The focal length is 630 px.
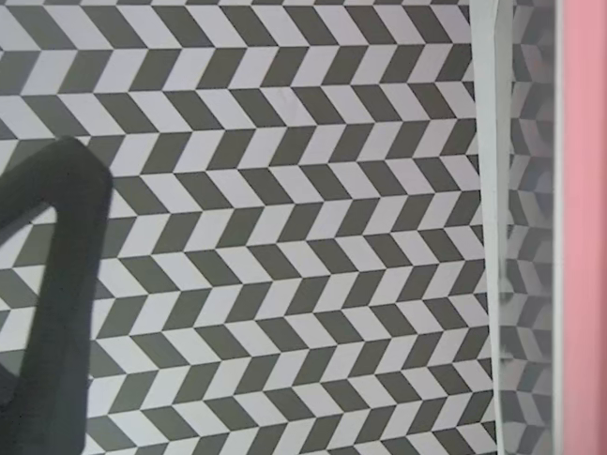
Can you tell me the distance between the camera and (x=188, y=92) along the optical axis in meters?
0.448

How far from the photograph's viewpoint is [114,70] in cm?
44.6

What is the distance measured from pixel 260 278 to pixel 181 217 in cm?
6.6

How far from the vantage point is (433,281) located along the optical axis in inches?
18.60

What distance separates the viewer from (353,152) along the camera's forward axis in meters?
0.455

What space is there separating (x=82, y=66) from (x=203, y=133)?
8.1 centimetres

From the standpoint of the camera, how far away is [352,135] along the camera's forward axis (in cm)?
45.2

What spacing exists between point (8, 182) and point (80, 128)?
293 mm

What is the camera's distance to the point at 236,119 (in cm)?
45.0

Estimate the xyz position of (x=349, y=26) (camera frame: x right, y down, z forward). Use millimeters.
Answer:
(36, -130, 441)

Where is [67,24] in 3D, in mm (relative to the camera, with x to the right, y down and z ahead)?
(-141, -119, 441)

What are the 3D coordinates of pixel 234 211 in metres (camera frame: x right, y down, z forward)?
(-0.041, -0.010, 0.461)

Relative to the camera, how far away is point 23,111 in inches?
17.75

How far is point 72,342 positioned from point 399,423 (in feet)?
1.200

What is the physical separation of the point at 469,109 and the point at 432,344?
17.1cm

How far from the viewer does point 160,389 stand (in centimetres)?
48.1

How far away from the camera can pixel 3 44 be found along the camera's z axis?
444 millimetres
